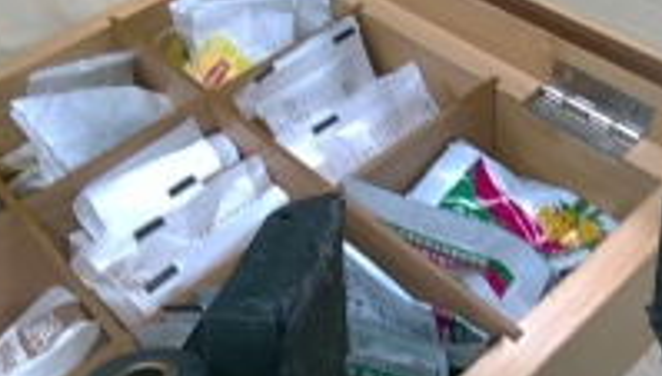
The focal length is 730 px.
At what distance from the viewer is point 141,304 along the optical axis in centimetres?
20.0

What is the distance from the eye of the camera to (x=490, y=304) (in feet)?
0.63

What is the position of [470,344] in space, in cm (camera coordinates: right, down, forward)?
(3.4, 3.8, 17.1)

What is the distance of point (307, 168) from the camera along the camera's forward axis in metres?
0.22

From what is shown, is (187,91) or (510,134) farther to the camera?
(187,91)

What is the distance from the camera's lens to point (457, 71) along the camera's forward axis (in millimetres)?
250

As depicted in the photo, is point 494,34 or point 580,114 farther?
point 494,34

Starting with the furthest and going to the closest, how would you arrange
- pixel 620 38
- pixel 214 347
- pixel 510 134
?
pixel 510 134 > pixel 620 38 > pixel 214 347

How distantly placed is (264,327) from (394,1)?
235 millimetres

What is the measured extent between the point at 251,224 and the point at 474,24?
10.7 centimetres

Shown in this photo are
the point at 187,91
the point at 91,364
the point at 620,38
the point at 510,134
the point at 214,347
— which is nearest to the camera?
the point at 214,347

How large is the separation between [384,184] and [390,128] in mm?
41

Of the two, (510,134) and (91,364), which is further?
(510,134)

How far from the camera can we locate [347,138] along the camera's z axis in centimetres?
25.2

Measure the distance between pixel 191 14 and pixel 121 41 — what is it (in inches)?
1.20

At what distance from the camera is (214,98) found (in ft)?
0.84

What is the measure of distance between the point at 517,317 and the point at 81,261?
0.14 meters

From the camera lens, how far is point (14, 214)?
0.23 metres

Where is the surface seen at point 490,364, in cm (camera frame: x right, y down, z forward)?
(3.8, 4.2, 16.8)

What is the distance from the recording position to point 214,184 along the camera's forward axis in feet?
0.78

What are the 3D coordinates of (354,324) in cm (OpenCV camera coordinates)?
(0.6, 3.4, 18.0)

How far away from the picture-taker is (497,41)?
0.810ft
